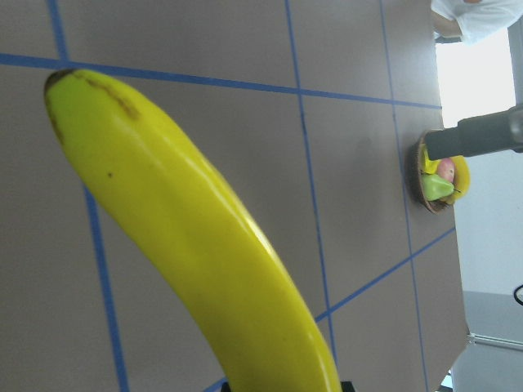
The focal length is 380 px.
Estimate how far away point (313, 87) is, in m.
0.701
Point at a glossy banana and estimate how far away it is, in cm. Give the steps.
Location: (144, 171)
Endpoints: (153, 263), (239, 201)
Size in the image = sqrt((239 - 153)^2 + (263 - 201)^2) = 106 px
Real size ≈ 3.3 cm
Distance from the camera = focal length * real size / size in the image = 380 * 3.3 / 106 = 11.8 cm
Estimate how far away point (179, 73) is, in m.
0.480
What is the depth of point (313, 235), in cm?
67.6
